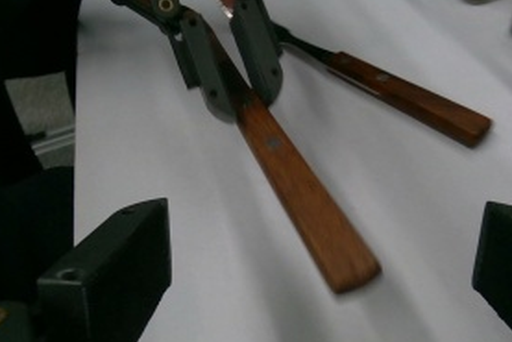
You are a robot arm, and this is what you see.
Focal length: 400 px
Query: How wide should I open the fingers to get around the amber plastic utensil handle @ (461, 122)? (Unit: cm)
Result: 1.5 cm
